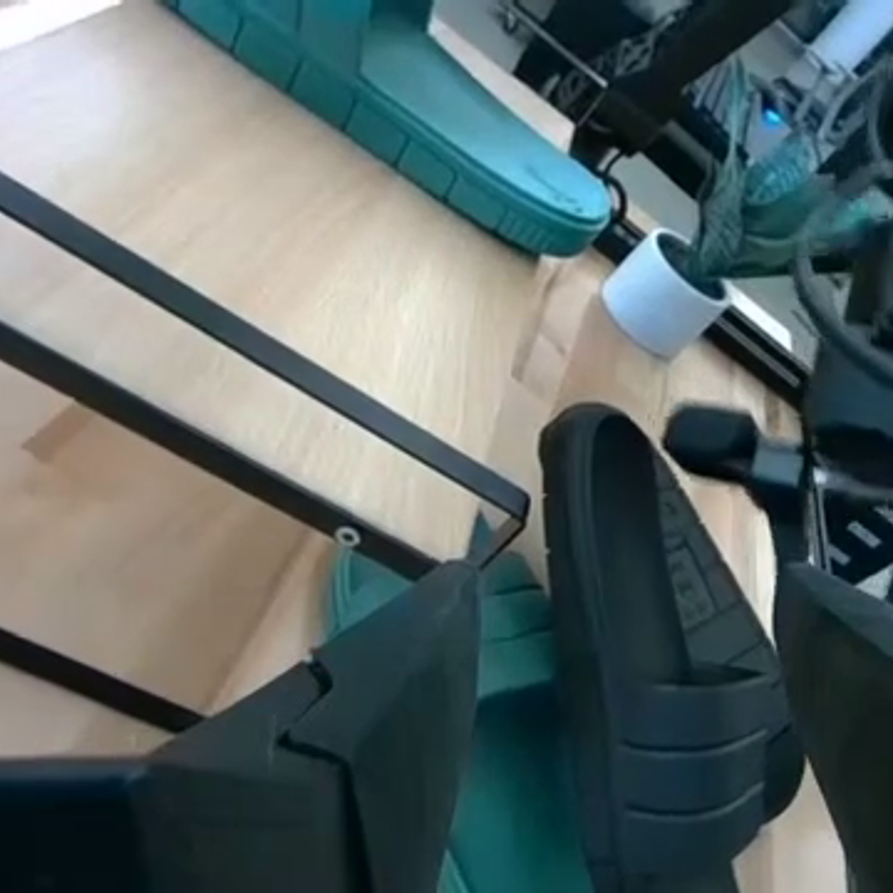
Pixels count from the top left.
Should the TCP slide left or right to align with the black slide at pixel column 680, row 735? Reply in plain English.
To center on the black slide at pixel column 680, row 735, the arm must translate right.
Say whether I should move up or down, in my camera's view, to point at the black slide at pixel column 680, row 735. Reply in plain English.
To aim directly at the black slide at pixel column 680, row 735, the end effector must shift, in its own camera frame, down.
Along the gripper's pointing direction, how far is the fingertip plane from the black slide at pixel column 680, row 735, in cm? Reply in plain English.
Along the tool axis, the black slide at pixel column 680, row 735 sits beyond the tool tip by 17.6 cm.
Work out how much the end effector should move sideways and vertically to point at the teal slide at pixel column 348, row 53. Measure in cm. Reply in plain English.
The planar move that aligns the end effector with the teal slide at pixel column 348, row 53 is 9.9 cm left and 9.9 cm up.
